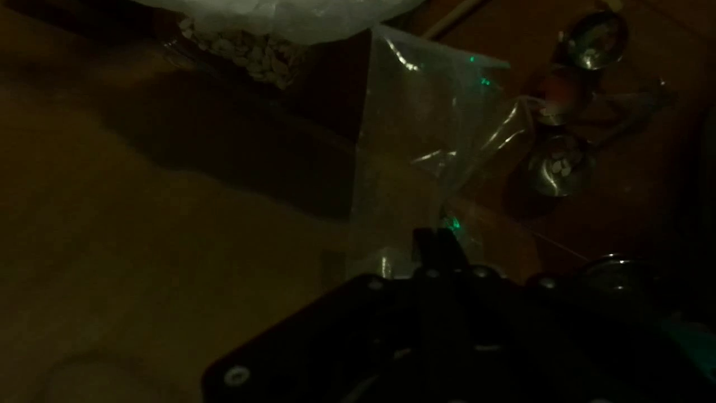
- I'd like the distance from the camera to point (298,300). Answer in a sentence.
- In camera coordinates, point (298,300) has a depth of 33.6 cm.
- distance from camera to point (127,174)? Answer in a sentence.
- Seen from the camera, point (127,174) lies at a depth of 34.7 cm.
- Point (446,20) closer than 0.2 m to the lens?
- No
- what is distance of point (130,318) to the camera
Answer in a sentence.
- Relative to the camera, point (130,318) sits at a depth of 26.5 cm.
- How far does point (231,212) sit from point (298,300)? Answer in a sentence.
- Measured point to point, point (298,300) and point (231,212) are 10.3 cm apart.
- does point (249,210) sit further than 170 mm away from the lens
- Yes
